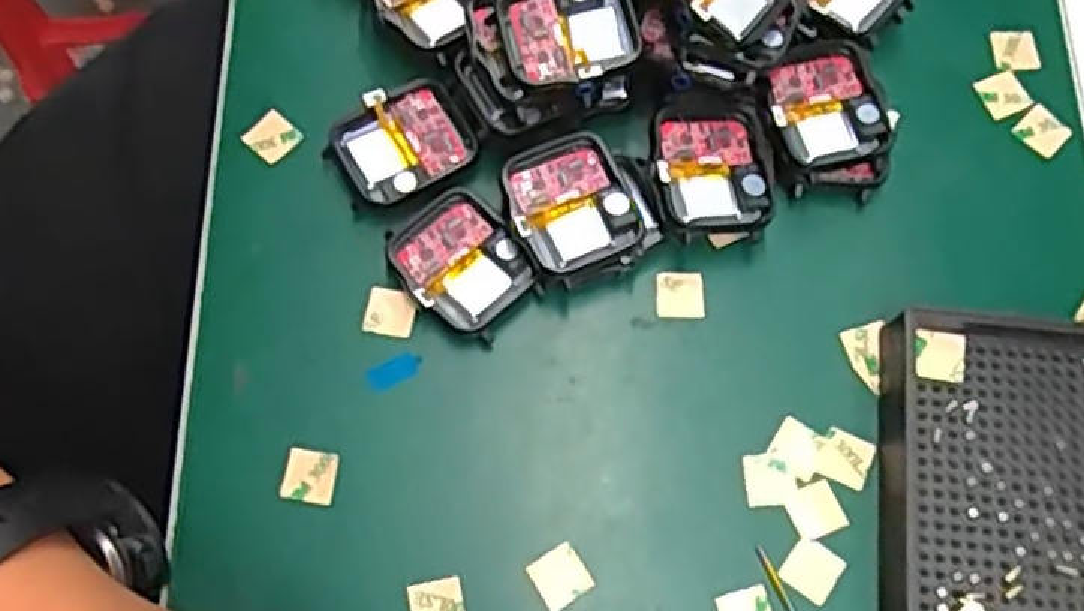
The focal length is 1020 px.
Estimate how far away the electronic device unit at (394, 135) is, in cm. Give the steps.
Edges: (343, 172), (461, 111)
Physical size ≈ 4.4 cm
Apparent size = √((461 − 343)² + (172 − 111)²) = 133 px
Depth = focal length × physical size / apparent size = 1020 × 4.4 / 133 = 33.7 cm
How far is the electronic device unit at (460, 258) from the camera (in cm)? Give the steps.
Edges: (407, 219), (513, 303)
Physical size ≈ 4.3 cm
Apparent size = √((513 − 407)² + (303 − 219)²) = 135 px
Depth = focal length × physical size / apparent size = 1020 × 4.3 / 135 = 32.5 cm
